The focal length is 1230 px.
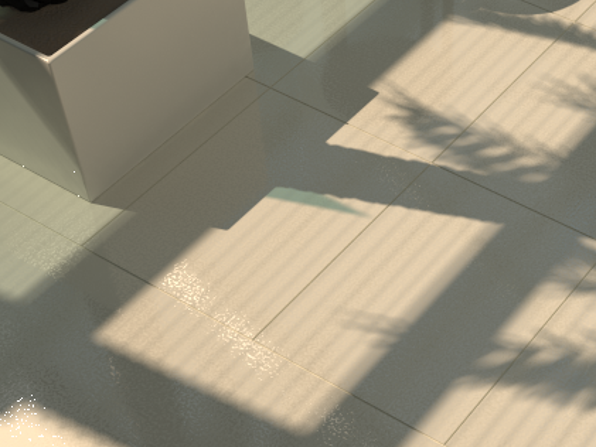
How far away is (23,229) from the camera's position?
4.93 metres

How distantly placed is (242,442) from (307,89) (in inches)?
72.4

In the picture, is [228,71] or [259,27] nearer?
[228,71]

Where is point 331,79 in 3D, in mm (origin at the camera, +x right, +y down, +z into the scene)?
(153, -594, 5470)

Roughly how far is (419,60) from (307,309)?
150 cm

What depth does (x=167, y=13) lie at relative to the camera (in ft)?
16.3

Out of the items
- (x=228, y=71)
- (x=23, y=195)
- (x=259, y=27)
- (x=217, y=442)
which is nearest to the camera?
(x=217, y=442)

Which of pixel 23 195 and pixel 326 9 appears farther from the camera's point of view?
pixel 326 9

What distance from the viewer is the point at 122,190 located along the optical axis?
506 cm

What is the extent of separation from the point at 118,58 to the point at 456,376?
172cm

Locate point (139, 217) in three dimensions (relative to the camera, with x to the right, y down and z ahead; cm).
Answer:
(-60, -1, 494)

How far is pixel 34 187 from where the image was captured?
5102mm

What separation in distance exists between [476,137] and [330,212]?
72cm

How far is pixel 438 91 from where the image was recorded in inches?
212

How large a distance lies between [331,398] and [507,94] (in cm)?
176

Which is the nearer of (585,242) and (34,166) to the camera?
(585,242)

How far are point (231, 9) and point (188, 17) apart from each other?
253 millimetres

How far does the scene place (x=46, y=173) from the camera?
5097 millimetres

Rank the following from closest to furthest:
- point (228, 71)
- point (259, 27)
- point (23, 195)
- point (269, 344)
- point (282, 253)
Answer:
1. point (269, 344)
2. point (282, 253)
3. point (23, 195)
4. point (228, 71)
5. point (259, 27)

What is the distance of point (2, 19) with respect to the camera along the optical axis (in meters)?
4.82

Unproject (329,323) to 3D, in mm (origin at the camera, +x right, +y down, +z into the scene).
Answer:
(109, 355, 4477)

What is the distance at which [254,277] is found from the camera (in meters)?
4.66

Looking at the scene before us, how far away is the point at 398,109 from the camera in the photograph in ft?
17.4
